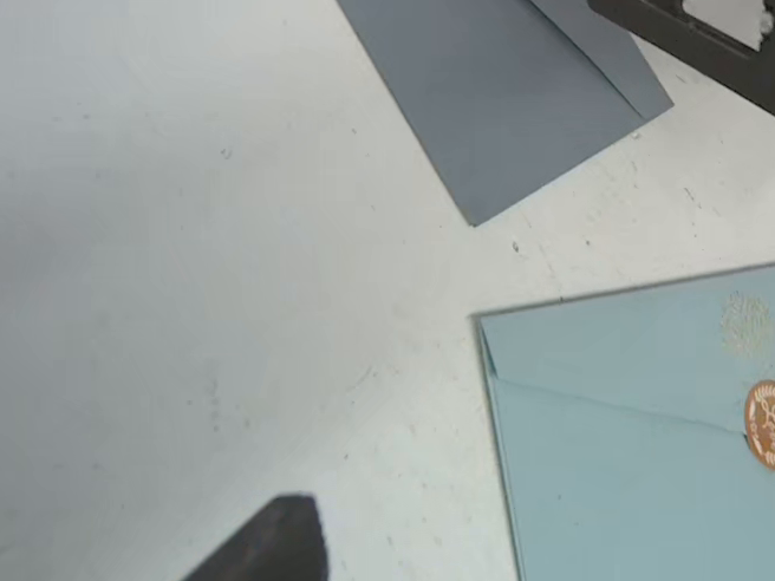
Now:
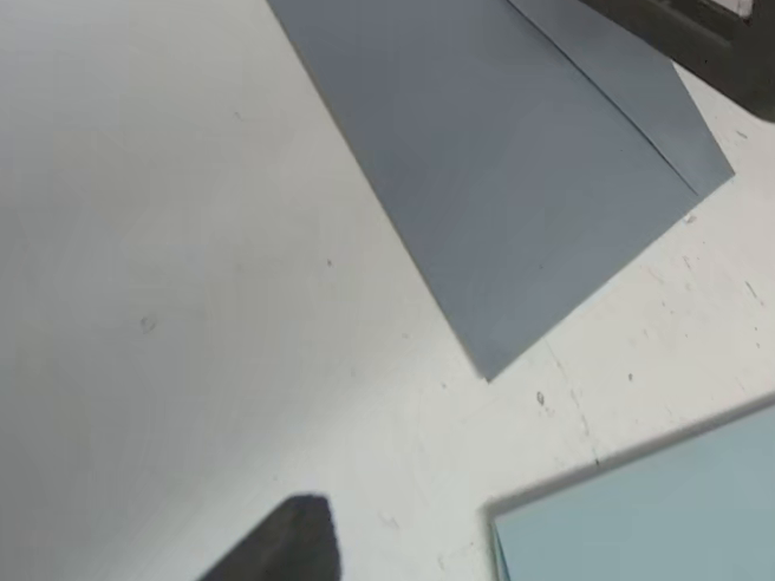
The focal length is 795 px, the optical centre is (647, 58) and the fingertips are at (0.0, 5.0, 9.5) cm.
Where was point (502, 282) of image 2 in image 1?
[484, 160]
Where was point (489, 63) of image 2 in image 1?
[474, 6]
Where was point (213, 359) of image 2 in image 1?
[270, 184]
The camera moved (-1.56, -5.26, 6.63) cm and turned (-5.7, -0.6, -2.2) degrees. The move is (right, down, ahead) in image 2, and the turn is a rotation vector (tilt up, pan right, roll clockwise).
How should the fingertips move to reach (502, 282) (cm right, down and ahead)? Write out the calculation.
In image 1: (484, 160)
Lens distortion: small
With the camera's turn undone = (484, 160) rotated by (5.7, 0.6, 2.2) degrees = (492, 74)
Shift in y = 74 - 282 = -208 px
Pixels from centre = 74 - 58 = 16 px
Depth = (focal length * move down - pixels from centre * move ahead) / shift = (795 * (-5.26) - 16 * 6.63) / (-208) = (-4181.7 - 106.08) / (-208) = -4287.78 / (-208) = 20.6 cm
Right of the camera ~ -3.8 cm
Down from the camera ~ 5.5 cm
From the fingertips = (right, down, depth) - fingertips = (-3.8, 5.5, 20.6) - (0.0, 5.0, 9.5) = (-3.8, 0.5, 11.1) cm
If I closed now, would that point be between the fingertips? no
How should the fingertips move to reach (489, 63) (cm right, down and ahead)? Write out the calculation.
In image 1: (474, 6)
Lens distortion: small
With the camera's turn undone = (474, 6) rotated by (5.7, 0.6, 2.2) degrees = (484, -81)
Shift in y = -81 - 63 = -144 px
Pixels from centre = -81 - 58 = -139 px
Depth = (focal length * move down - pixels from centre * move ahead) / shift = (795 * (-5.26) - (-139) * 6.63) / (-144) = (-4181.7 - (-921.57)) / (-144) = -3260.13 / (-144) = 22.6 cm
Right of the camera = (x - centre x) * depth / focal length = (489 - 647) * 22.6 / 795 = -4.5 cm
Down from the camera = (y - centre y) * depth / focal length = (63 - 58) * 22.6 / 795 = 0.1 cm
From the fingertips = (right, down, depth) - fingertips = (-4.5, 0.1, 22.6) - (0.0, 5.0, 9.5) = (-4.5, -4.9, 13.1) cm
If I closed now, would that point be between the fingertips? no
